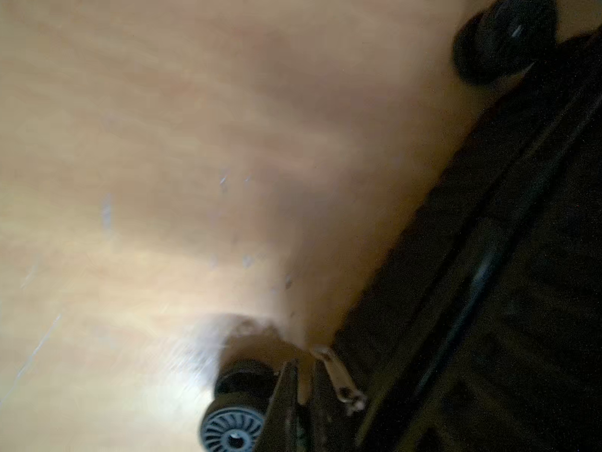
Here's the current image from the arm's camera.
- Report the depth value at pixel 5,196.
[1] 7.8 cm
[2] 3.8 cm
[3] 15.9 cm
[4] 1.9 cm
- 3
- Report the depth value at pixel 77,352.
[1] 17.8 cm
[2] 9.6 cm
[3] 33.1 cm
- 1
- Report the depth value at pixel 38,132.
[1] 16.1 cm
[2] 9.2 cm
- 1
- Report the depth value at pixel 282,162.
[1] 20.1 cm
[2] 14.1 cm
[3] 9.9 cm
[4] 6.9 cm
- 1
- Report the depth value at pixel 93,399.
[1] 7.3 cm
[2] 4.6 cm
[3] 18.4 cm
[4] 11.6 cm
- 3
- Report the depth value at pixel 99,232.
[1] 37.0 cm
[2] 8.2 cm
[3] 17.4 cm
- 3
